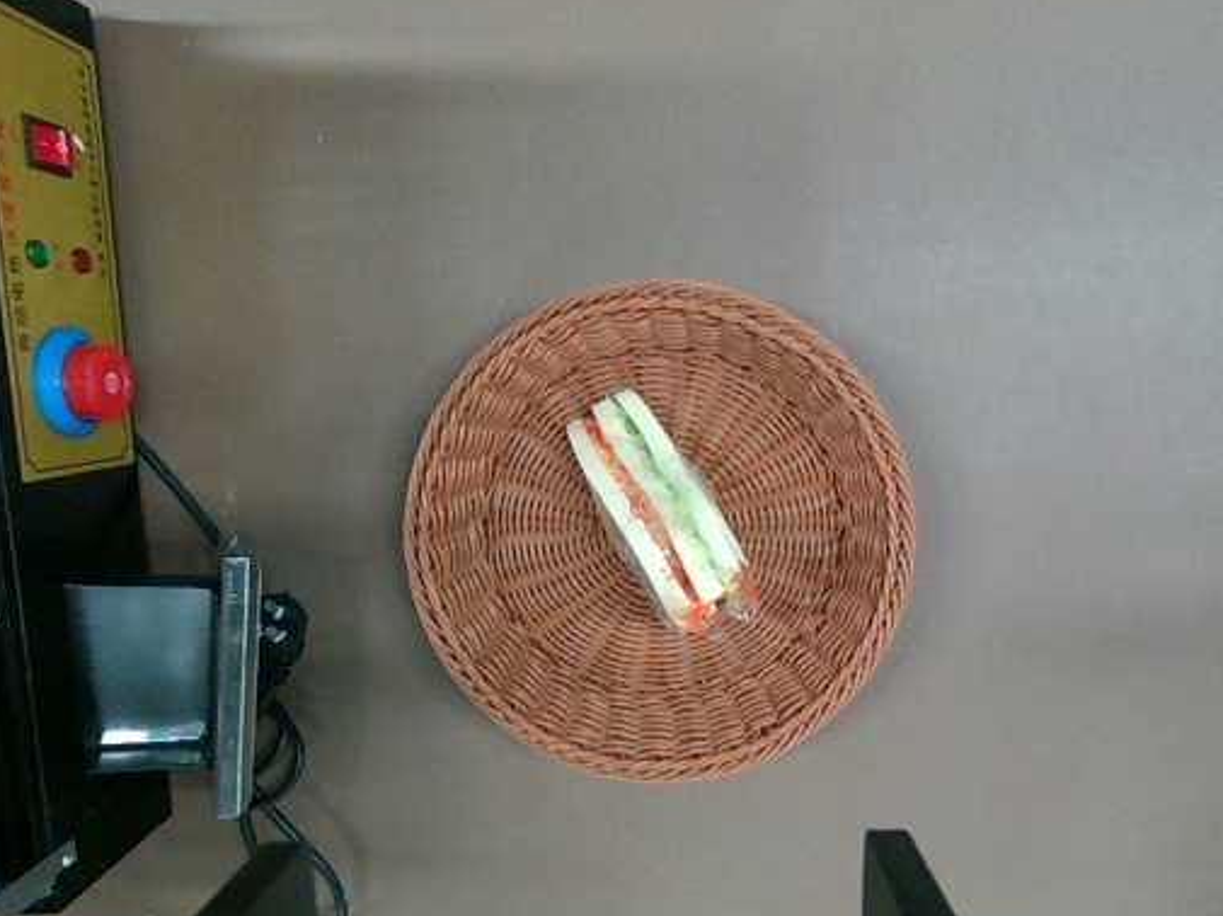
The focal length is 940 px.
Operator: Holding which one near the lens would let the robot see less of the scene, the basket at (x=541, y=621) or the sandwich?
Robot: the basket
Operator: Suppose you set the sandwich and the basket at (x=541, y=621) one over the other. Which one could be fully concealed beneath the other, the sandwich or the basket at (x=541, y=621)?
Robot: the sandwich
